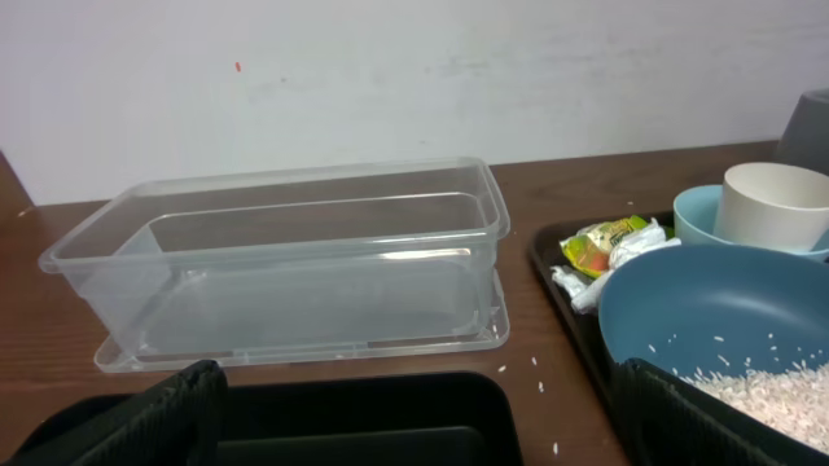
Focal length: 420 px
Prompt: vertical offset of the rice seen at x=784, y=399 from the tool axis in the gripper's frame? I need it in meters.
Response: down: 0.129 metres

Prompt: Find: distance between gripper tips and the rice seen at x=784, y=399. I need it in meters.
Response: around 0.282 metres

